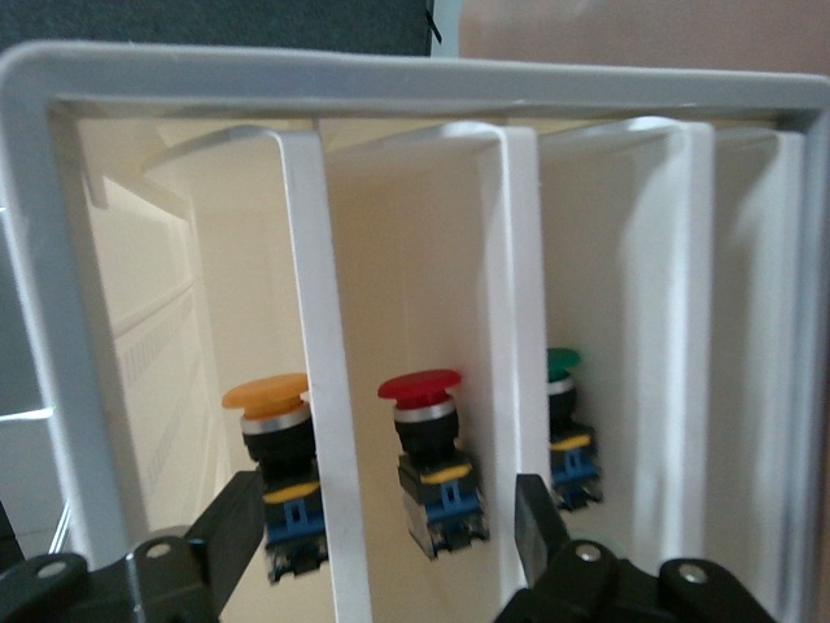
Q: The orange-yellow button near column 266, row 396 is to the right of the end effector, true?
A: nope
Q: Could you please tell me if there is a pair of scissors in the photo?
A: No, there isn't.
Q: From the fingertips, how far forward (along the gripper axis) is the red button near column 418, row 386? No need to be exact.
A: I'd say 0.06 meters.
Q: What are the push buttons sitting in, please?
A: A white container with dividers
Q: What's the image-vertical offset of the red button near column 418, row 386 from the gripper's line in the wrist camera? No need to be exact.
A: 0.03 meters up in the tool frame.
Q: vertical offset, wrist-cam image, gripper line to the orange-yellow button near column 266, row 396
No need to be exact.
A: 0.03 meters up in the wrist view.
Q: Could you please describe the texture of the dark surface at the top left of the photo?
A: It has a fine, speckled texture.
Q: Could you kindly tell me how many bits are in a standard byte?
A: Eight bits
